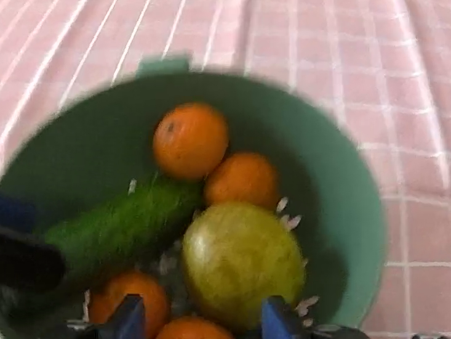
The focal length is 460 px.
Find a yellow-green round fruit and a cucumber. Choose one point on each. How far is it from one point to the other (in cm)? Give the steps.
Yellow-green round fruit: at (241, 257), depth ≈ 21.7 cm
Cucumber: at (101, 243), depth ≈ 22.3 cm
Offset across the image ≈ 6.8 cm
Depth offset = 22.3 − 21.7 = 0.6 cm
Total distance = √(offset across the image² + depth offset²) = √(6.8² + 0.6²) = 6.8 cm
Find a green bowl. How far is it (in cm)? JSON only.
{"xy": [83, 160], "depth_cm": 27.7}
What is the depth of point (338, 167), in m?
0.240
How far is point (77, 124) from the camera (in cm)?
26.3
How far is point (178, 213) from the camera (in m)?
0.263
